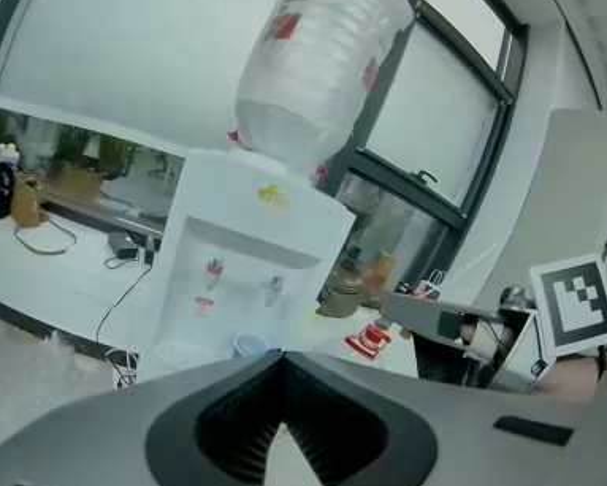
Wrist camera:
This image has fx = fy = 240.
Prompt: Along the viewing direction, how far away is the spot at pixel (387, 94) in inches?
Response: Looks like 37.4 inches.

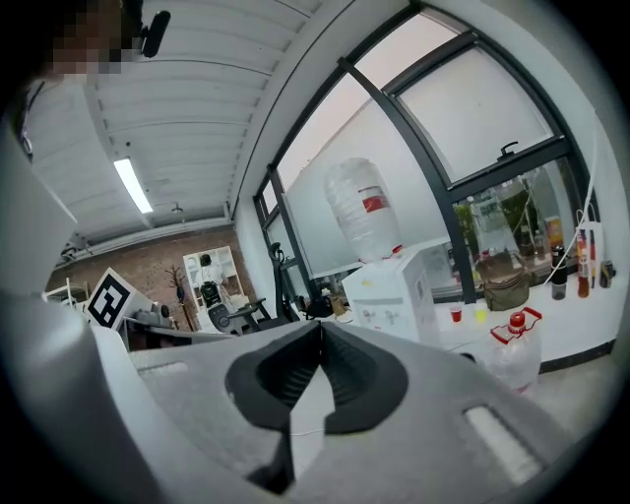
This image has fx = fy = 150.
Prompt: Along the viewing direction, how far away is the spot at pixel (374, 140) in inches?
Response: Looks like 36.2 inches.

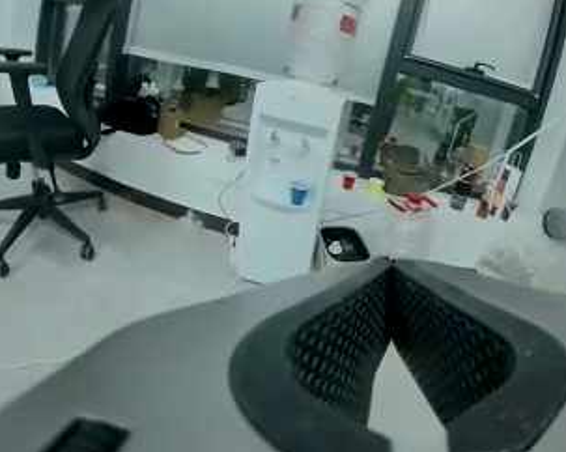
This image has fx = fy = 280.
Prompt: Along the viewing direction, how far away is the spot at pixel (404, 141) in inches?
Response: Looks like 55.0 inches.

